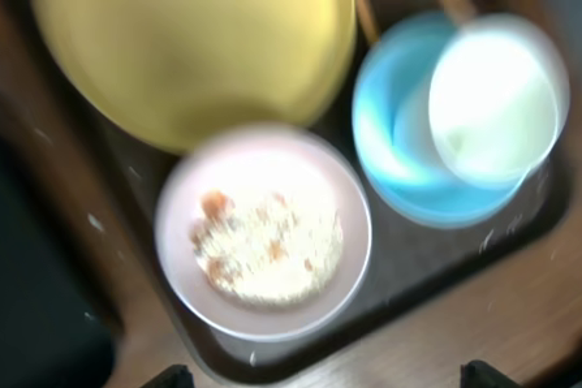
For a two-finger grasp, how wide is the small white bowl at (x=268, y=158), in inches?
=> 4.8in
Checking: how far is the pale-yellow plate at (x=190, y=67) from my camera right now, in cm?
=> 26.9cm
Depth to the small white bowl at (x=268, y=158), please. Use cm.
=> 26.4cm
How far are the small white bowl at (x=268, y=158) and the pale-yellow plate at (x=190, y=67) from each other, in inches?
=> 3.1in
